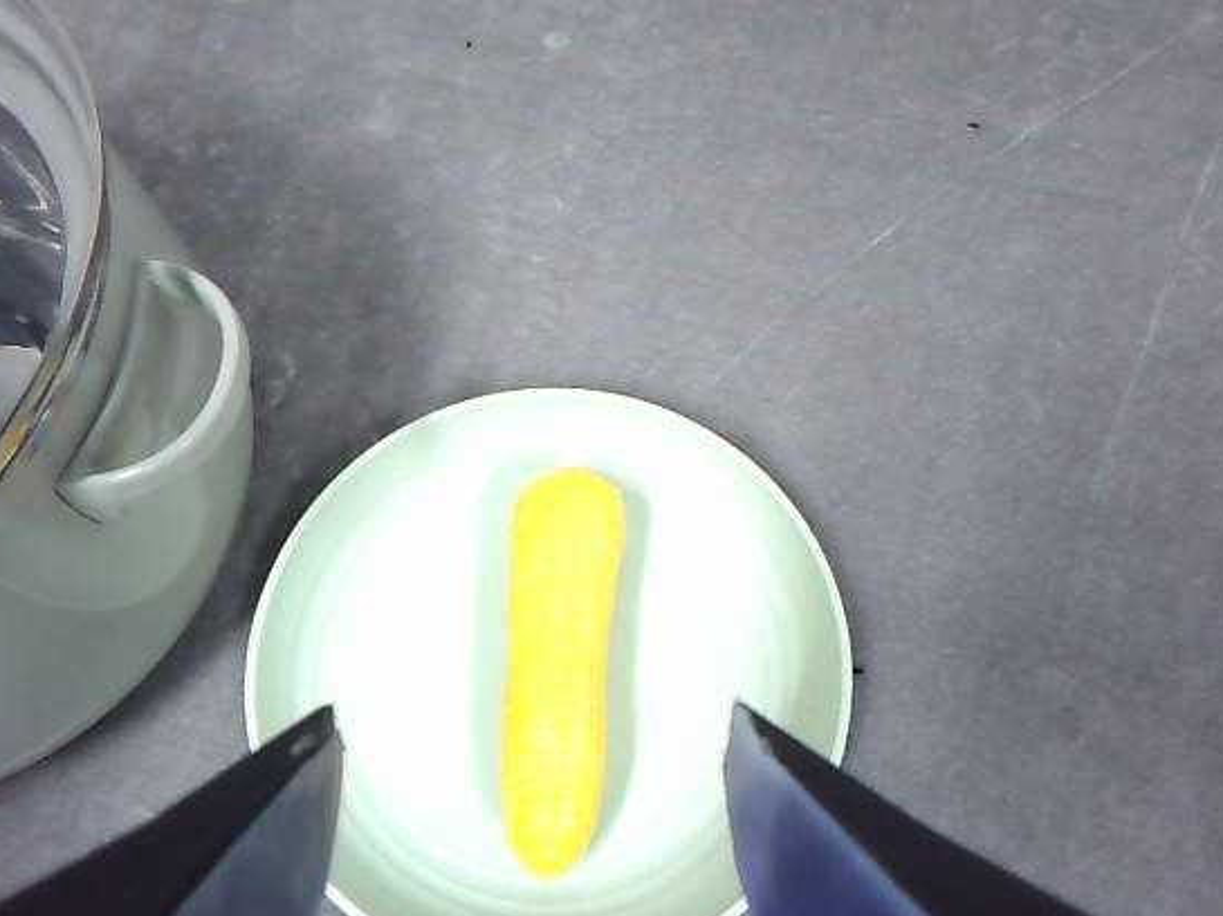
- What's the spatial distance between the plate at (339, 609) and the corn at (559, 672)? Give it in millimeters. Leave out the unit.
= 91
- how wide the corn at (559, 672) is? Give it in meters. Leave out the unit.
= 0.033
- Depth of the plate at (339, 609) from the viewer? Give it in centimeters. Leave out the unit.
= 36.2
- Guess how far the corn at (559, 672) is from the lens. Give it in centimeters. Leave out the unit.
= 31.7
